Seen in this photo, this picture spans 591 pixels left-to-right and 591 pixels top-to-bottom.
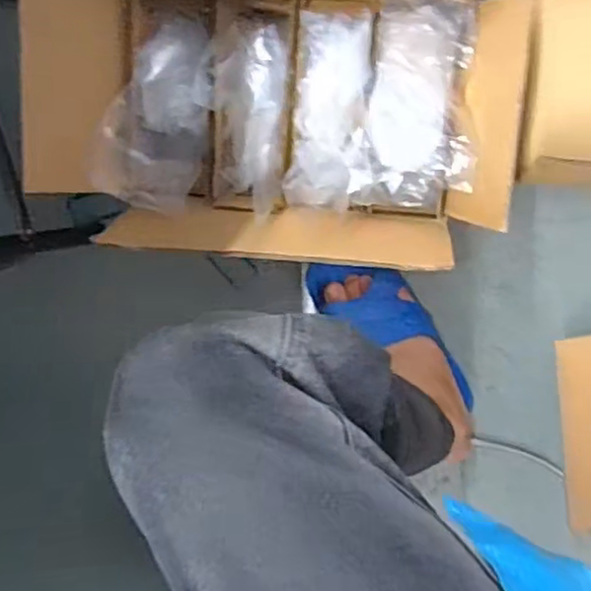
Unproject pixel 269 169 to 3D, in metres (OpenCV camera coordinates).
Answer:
(-0.022, -0.114, 0.602)

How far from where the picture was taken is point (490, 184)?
0.54 meters

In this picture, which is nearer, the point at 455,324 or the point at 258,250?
the point at 258,250

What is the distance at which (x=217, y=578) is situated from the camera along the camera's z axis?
34.2 cm

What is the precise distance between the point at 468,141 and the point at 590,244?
292mm

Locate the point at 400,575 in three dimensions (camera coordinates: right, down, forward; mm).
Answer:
(50, 131, 327)

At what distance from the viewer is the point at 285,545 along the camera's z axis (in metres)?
0.33

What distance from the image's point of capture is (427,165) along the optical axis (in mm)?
569

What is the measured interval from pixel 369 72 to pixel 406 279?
0.29m

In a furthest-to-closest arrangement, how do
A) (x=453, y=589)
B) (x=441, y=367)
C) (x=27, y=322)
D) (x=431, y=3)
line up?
(x=27, y=322), (x=441, y=367), (x=431, y=3), (x=453, y=589)

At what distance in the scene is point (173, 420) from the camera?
1.150 feet

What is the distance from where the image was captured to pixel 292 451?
1.137 ft

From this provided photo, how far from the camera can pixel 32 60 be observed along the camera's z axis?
0.59 m

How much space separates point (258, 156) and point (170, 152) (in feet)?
0.41

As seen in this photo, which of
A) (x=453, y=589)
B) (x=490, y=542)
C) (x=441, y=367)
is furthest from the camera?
(x=441, y=367)

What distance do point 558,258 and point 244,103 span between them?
41.0cm

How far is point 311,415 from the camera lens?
37.6 centimetres

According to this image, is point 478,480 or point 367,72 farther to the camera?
point 478,480

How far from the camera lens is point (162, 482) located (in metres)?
0.35

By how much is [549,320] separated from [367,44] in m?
0.41

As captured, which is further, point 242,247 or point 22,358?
point 22,358

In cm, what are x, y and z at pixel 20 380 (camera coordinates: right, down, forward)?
(-59.1, 17.8, 153.2)

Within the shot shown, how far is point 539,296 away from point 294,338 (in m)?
0.48
